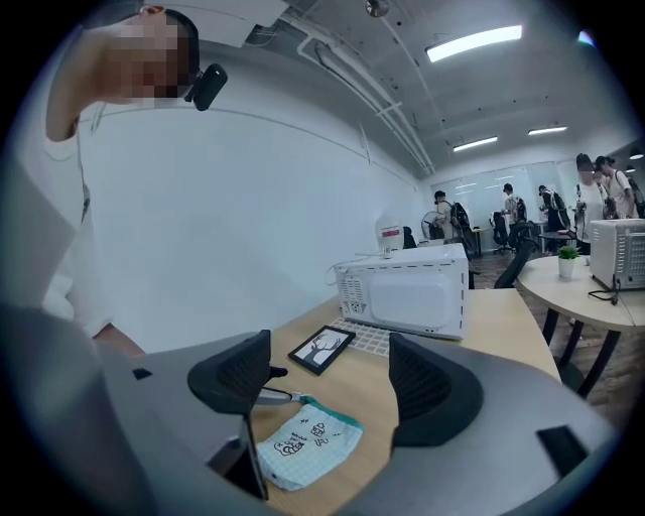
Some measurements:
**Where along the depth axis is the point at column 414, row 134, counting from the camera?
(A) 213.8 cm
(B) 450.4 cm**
A

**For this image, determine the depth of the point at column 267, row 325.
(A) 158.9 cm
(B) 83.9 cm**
B

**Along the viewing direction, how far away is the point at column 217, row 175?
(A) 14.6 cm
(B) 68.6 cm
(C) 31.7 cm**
B

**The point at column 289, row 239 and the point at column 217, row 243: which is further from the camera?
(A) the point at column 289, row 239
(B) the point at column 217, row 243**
A

